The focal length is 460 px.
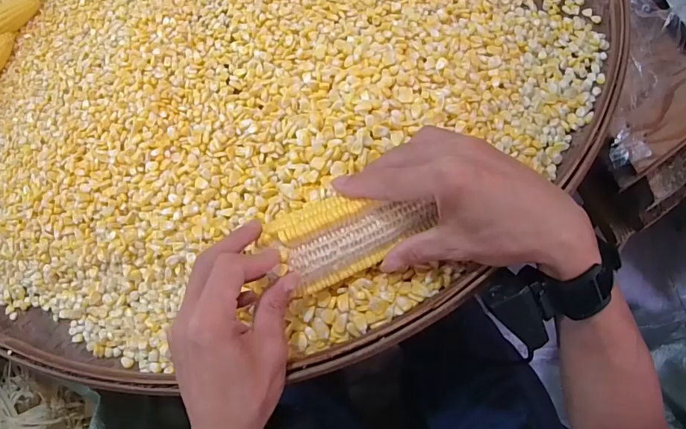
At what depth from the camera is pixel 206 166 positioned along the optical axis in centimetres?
44.0

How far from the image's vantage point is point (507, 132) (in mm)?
407

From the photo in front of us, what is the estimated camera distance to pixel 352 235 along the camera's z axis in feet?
1.134

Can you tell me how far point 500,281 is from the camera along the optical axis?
31.2cm

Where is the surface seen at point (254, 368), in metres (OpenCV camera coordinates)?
(-0.054, 0.101, 0.283)

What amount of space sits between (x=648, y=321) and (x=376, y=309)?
87.4 cm

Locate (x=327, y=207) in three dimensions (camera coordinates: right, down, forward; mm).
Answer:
(-12, -5, 344)

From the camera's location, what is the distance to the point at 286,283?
0.337 metres

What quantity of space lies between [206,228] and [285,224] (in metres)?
0.107

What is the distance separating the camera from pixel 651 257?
35.03 inches

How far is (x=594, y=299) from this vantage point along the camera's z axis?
0.279 metres

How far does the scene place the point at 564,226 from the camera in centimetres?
27.3

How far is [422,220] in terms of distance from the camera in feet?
1.139

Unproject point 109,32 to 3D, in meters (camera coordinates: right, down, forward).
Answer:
(-0.309, -0.241, 0.523)
